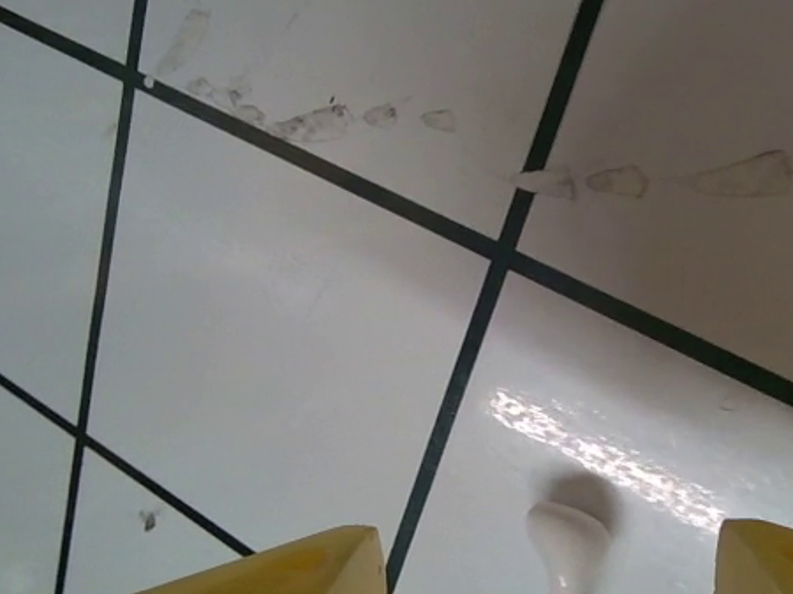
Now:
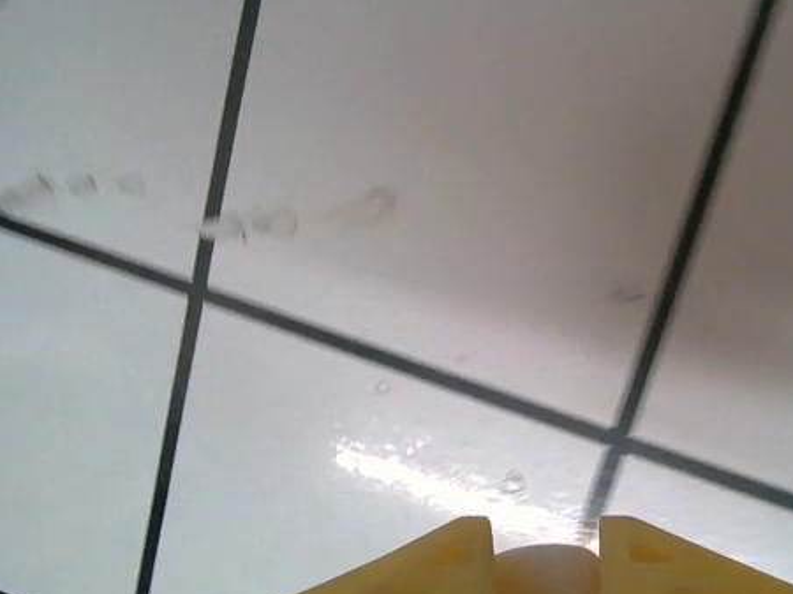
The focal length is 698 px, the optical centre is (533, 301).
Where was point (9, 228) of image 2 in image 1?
[292, 161]
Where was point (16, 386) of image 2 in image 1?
[280, 336]
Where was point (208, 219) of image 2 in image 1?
[526, 172]
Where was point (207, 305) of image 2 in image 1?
[510, 276]
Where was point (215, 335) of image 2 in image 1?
[516, 312]
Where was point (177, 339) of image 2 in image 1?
[467, 310]
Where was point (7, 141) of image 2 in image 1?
[302, 62]
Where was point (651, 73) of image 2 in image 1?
out of view
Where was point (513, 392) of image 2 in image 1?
out of view
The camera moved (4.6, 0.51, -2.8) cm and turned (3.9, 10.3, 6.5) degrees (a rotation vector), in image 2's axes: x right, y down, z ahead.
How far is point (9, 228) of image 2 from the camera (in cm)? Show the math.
Match in image 1: (292, 161)
Lens distortion: small
With the camera's turn undone = (292, 161) rotated by (-3.9, -10.3, -6.5) degrees = (131, 238)
Parallax in x = 131 - 9 = 122 px
Pixels from centre = 131 - 533 = -402 px
Depth = (focal length × move right - pixels from centre × move ahead) / parallax = (698 × 4.6 - (-402) × (-2.8)) / 122 = (3210.8 - 1125.6) / 122 = 2085.2 / 122 = 17.1 cm
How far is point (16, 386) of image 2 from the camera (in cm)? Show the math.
Match in image 1: (280, 336)
Lens distortion: small
With the camera's turn undone = (280, 336) rotated by (-3.9, -10.3, -6.5) degrees = (133, 428)
Parallax in x = 133 - 16 = 117 px
Pixels from centre = 133 - 533 = -400 px
Depth = (focal length × move right - pixels from centre × move ahead) / parallax = (698 × 4.6 - (-400) × (-2.8)) / 117 = (3210.8 - 1120) / 117 = 2090.8 / 117 = 17.9 cm
